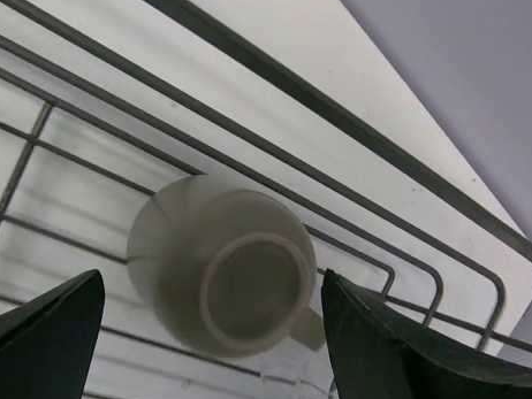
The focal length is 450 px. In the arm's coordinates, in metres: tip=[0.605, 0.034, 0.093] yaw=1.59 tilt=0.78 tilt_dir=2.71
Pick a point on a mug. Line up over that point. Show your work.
Mug: pixel (223, 263)
Going straight down, the gripper lands at: (210, 282)
Offset right in the image ~ 0.003 m
Offset up in the image ~ 0.007 m
Image right, in the arm's axes = (cos(yaw), sin(yaw)) = (cos(1.59), sin(1.59)) = (-0.019, 1.000)
Image up, in the arm's axes = (-sin(yaw), cos(yaw)) = (-1.000, -0.019)
Move = offset right * image right + offset up * image up = 0.003 * (-0.019, 1.000) + 0.007 * (-1.000, -0.019) = (-0.007, 0.003) m
New position = tip + move = (0.605, 0.034) + (-0.007, 0.003) = (0.598, 0.037) m
Length of the move = sqrt((-0.007)**2 + 0.003**2) = 0.008 m
Lined up before the move (within 0.02 m)? 0.008 < 0.02, so yes
